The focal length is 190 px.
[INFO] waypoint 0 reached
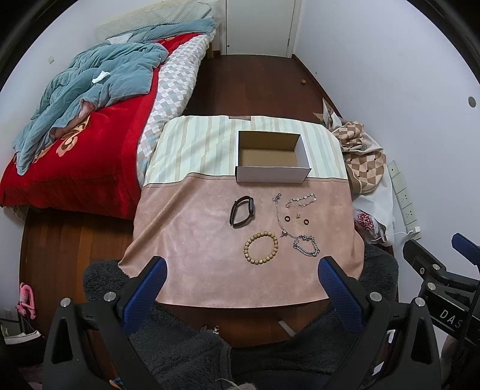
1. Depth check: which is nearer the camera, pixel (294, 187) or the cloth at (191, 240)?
the cloth at (191, 240)
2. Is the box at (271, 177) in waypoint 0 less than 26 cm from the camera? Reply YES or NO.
NO
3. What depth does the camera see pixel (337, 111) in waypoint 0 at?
approximately 124.9 cm
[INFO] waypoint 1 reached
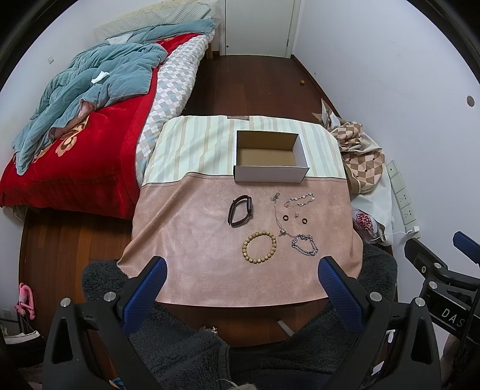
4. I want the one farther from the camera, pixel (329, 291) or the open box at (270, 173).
the open box at (270, 173)
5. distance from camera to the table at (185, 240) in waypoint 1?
approximately 40.7 cm
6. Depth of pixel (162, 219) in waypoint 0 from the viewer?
approximately 41.5 cm
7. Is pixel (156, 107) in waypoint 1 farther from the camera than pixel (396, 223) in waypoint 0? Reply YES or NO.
NO
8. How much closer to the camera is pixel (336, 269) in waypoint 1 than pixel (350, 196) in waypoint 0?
38.3 cm
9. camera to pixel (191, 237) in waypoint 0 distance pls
approximately 41.1 cm
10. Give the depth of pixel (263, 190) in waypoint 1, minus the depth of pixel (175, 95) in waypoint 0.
-16.8 cm
